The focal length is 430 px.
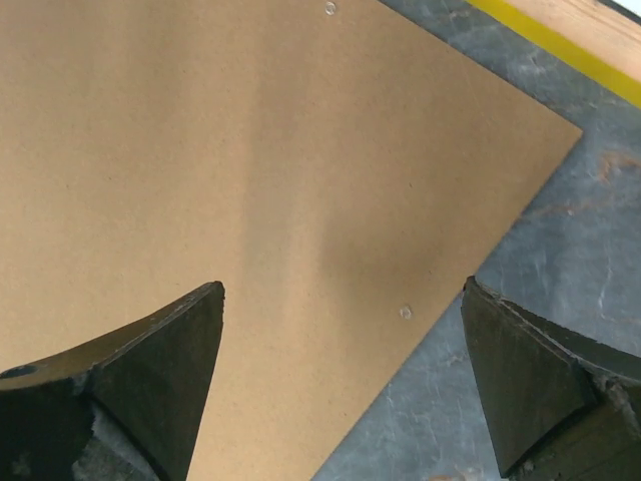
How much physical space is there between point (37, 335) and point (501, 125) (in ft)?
0.894

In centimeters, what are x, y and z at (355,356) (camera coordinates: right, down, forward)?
(1.7, 5.4, 20.2)

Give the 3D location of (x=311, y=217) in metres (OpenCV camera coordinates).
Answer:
(-0.004, -0.010, 0.200)

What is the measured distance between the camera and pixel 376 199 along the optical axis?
7.50 inches

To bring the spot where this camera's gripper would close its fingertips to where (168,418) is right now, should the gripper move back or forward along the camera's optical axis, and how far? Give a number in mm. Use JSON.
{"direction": "back", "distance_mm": 45}

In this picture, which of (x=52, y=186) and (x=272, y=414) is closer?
(x=272, y=414)

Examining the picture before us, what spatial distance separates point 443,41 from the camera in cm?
17.8

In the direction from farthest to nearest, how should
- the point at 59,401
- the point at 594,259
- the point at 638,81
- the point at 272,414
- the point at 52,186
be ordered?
1. the point at 52,186
2. the point at 272,414
3. the point at 594,259
4. the point at 638,81
5. the point at 59,401

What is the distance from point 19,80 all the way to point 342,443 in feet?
0.834

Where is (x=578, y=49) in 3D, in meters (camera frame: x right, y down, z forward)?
(0.093, -0.069, 0.149)

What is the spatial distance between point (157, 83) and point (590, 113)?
0.195 m

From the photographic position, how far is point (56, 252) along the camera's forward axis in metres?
0.247

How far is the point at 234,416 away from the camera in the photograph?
0.742 ft

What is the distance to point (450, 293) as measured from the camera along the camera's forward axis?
0.609 feet

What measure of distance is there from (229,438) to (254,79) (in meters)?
0.180

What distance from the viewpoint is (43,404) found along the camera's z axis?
0.063m

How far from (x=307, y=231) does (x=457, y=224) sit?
0.067 meters

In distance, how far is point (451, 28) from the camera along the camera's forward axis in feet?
0.578

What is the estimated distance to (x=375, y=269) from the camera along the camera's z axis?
7.65 inches

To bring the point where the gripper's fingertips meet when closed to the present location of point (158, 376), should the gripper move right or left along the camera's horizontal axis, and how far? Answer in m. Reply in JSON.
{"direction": "left", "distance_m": 0.044}

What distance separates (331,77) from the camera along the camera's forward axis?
7.48 inches

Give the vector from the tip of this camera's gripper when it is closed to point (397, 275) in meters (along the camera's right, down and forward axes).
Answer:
(0.027, -0.002, 0.042)

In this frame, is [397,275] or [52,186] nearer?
[397,275]

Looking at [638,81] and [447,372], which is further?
[447,372]

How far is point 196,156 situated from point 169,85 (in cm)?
3.7

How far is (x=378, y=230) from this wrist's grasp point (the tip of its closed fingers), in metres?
0.051

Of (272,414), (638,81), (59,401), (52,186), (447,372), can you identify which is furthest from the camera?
(52,186)
